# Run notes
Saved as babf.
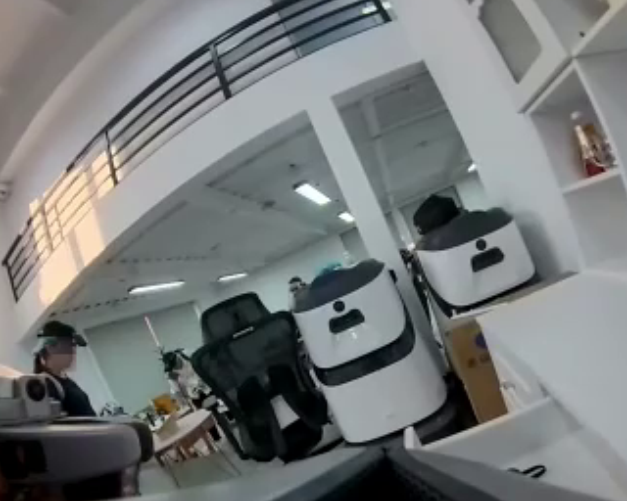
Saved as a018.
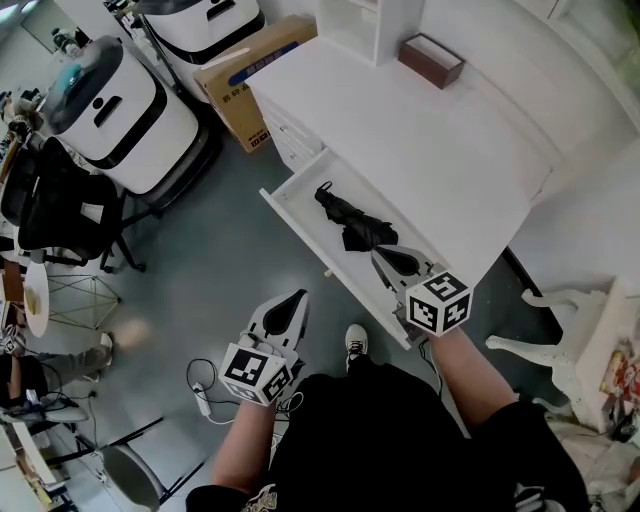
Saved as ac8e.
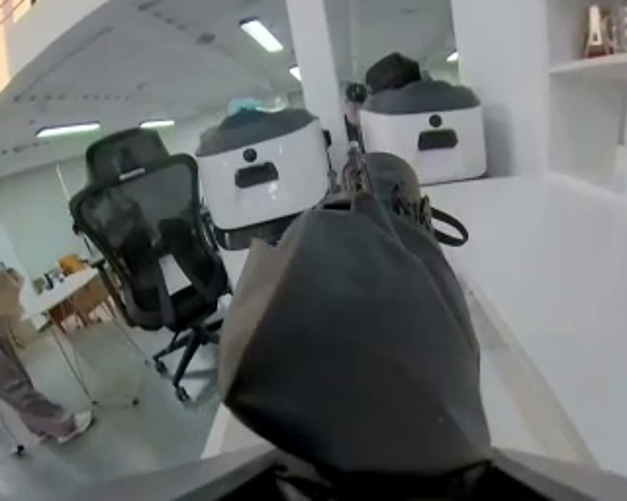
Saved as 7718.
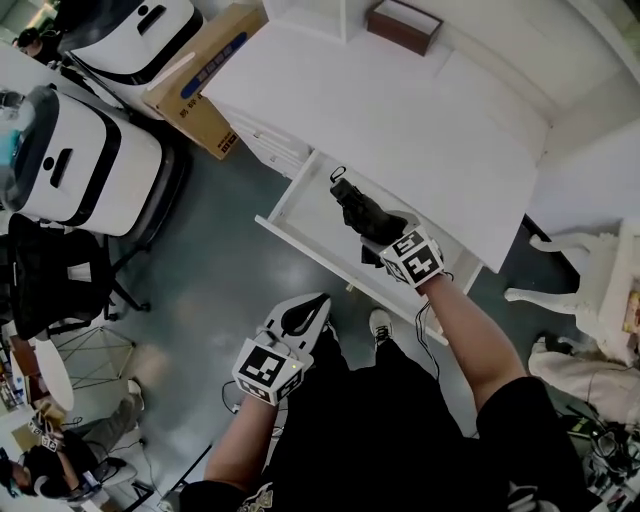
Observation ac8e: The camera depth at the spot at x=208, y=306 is 4.5 ft.
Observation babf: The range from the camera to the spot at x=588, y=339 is 1.1 ft.
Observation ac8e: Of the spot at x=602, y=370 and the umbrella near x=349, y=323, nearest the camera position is the umbrella near x=349, y=323.
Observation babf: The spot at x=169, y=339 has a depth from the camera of 17.0 ft.
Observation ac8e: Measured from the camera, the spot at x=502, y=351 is 1.0 ft away.
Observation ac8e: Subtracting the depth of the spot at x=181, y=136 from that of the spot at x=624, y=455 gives -15.8 ft.
